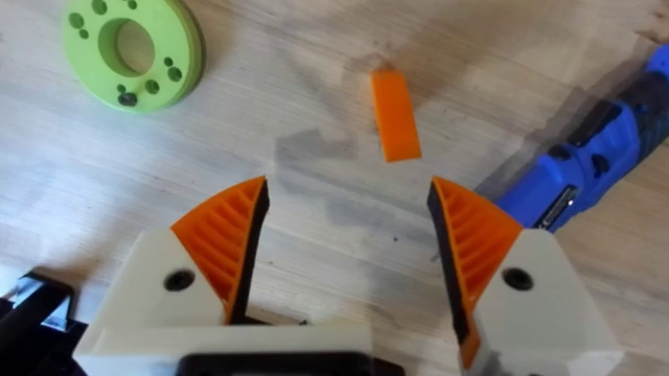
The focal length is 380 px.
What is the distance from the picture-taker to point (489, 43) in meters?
0.268

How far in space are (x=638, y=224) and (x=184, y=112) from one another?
37.7cm

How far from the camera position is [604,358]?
0.318 feet

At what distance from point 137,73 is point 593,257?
39.5 centimetres

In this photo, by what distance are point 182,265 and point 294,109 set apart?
187 mm

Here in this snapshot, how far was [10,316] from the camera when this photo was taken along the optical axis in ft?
1.059

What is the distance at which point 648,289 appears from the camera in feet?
1.109

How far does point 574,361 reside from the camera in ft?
0.320

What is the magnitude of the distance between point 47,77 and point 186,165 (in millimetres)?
118

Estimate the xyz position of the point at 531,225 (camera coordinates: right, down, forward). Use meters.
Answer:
(0.137, 0.030, 0.273)

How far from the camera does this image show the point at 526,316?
105mm

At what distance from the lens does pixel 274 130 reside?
0.295 m

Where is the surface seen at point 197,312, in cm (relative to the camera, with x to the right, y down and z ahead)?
(-4.0, 3.6, 10.7)

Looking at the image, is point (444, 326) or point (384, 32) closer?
point (384, 32)

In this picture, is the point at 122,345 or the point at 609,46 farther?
the point at 609,46

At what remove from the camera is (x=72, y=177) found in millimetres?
315

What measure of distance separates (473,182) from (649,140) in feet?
0.379

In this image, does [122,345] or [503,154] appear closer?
[122,345]

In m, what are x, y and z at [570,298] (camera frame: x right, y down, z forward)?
(0.067, 0.033, 0.110)

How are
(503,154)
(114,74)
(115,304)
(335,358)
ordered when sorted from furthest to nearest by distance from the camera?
(503,154), (114,74), (115,304), (335,358)

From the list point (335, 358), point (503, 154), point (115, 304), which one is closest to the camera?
point (335, 358)

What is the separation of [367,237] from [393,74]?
0.468 ft

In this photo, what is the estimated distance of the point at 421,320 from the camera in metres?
0.357
